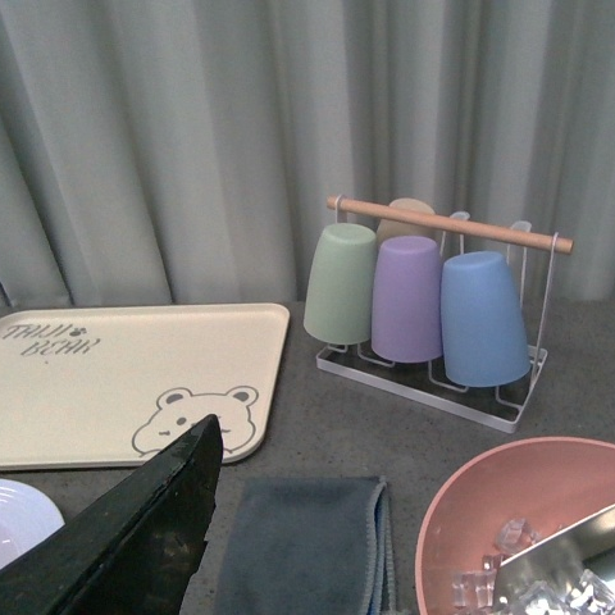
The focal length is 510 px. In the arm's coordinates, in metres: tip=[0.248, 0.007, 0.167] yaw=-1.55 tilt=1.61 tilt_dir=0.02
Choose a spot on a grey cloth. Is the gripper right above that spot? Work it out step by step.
Grey cloth: pixel (308, 545)
Where the gripper would land: below the picture
Offset right in the picture ≈ -0.066 m
Offset up in the picture ≈ 0.174 m
Picture right, in the arm's axes = (cos(yaw), sin(yaw)) = (cos(-1.55), sin(-1.55)) = (0.021, -1.000)
Picture up, in the arm's axes = (-sin(yaw), cos(yaw)) = (1.000, 0.021)
Move = offset right × picture right + offset up × picture up = -0.066 × (0.021, -1.000) + 0.174 × (1.000, 0.021) = (0.173, 0.070) m
New position = tip + move = (0.248, 0.007) + (0.173, 0.070) = (0.421, 0.077) m
Distance to move = √(0.173² + 0.070²) = 0.187 m
Lined up (within 0.02 m)? 0.187 ≥ 0.02, so no
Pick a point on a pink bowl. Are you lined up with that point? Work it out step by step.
Pink bowl: pixel (481, 501)
Where the gripper would land: below the picture
Offset right in the picture ≈ 0.053 m
Offset up in the picture ≈ 0.159 m
Picture right, in the arm's axes = (cos(yaw), sin(yaw)) = (cos(-1.55), sin(-1.55)) = (0.021, -1.000)
Picture up, in the arm's axes = (-sin(yaw), cos(yaw)) = (1.000, 0.021)
Move = offset right × picture right + offset up × picture up = 0.053 × (0.021, -1.000) + 0.159 × (1.000, 0.021) = (0.160, -0.050) m
New position = tip + move = (0.248, 0.007) + (0.160, -0.050) = (0.408, -0.043) m
Distance to move = √(0.160² + (-0.050)²) = 0.168 m
Lined up (within 0.02 m)? 0.168 ≥ 0.02, so no
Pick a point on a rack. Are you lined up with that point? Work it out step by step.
Rack: pixel (449, 224)
Where the gripper would land: below the picture
Offset right in the picture ≈ 0.056 m
Offset up in the picture ≈ 0.387 m
Picture right, in the arm's axes = (cos(yaw), sin(yaw)) = (cos(-1.55), sin(-1.55)) = (0.021, -1.000)
Picture up, in the arm's axes = (-sin(yaw), cos(yaw)) = (1.000, 0.021)
Move = offset right × picture right + offset up × picture up = 0.056 × (0.021, -1.000) + 0.387 × (1.000, 0.021) = (0.388, -0.048) m
New position = tip + move = (0.248, 0.007) + (0.388, -0.048) = (0.636, -0.041) m
Distance to move = √(0.388² + (-0.048)²) = 0.391 m
Lined up (within 0.02 m)? 0.391 ≥ 0.02, so no
